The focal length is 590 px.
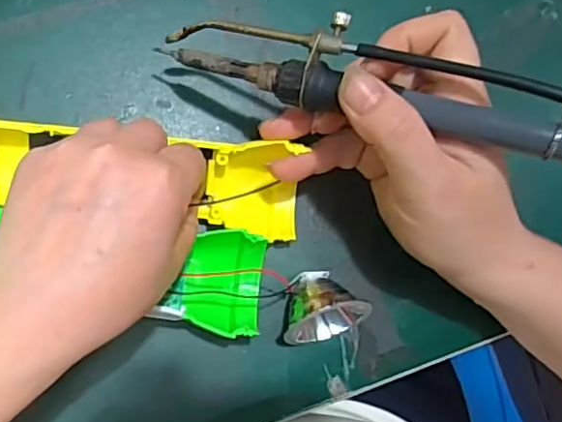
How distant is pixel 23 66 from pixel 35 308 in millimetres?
162

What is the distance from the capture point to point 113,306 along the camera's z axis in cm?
21.0

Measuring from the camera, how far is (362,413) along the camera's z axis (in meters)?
0.385

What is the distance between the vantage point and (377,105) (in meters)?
0.236

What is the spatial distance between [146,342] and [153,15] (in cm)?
17.8

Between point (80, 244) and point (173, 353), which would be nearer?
point (80, 244)

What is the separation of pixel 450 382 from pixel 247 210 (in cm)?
33.9

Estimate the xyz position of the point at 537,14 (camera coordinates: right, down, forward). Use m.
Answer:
(0.143, -0.112, 0.362)

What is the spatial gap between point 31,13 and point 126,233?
17.2cm

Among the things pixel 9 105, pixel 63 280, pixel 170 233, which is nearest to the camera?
pixel 63 280

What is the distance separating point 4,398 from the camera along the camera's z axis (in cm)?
19.3

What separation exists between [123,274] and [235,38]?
17.2 cm

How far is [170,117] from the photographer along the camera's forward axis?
312mm

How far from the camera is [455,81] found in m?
0.255

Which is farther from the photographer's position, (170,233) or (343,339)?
(343,339)

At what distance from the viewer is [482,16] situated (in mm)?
356

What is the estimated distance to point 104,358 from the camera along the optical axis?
0.962 feet

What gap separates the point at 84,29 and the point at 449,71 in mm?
188

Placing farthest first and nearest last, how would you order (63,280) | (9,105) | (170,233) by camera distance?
(9,105) > (170,233) > (63,280)

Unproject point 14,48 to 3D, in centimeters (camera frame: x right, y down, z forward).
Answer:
(-14.5, -8.8, 30.0)

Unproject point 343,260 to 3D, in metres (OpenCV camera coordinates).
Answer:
(0.032, 0.026, 0.319)

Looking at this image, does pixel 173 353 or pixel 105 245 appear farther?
pixel 173 353

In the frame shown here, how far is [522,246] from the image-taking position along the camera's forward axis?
0.907ft
